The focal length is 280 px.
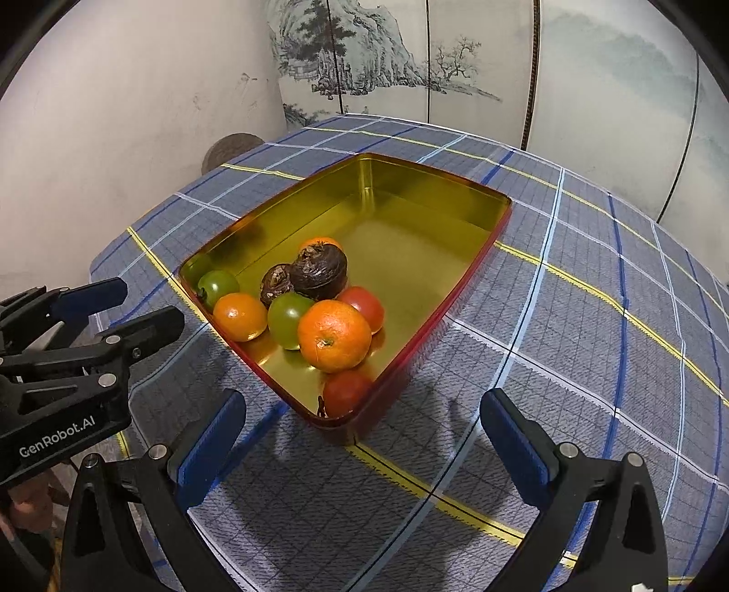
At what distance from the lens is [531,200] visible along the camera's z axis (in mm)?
296

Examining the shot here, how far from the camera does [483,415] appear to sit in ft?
0.329

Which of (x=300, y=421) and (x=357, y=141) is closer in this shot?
(x=300, y=421)

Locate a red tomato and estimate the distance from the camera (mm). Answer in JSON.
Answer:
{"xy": [346, 392], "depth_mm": 139}

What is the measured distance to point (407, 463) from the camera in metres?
0.138

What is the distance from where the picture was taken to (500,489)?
120 millimetres

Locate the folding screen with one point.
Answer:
[592,91]

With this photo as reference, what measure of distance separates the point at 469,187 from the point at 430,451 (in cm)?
22.4

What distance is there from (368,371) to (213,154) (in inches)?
63.44

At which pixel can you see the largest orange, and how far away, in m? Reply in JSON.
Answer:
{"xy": [335, 335], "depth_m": 0.141}

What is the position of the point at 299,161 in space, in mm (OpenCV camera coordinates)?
(-100, -237, 398)

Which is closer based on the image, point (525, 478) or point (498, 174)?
point (525, 478)

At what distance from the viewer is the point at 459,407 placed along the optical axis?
15.5 cm

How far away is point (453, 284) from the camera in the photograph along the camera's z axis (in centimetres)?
21.4

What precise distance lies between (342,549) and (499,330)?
6.89 inches

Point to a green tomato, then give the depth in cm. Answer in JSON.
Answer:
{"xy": [290, 319], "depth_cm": 16.7}

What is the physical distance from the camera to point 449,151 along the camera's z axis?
395 millimetres

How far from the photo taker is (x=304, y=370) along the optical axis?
0.178 metres

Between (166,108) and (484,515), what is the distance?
5.860ft

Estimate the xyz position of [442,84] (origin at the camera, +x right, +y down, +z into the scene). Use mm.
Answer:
(304, -850, 768)

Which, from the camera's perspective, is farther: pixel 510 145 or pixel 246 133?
pixel 246 133
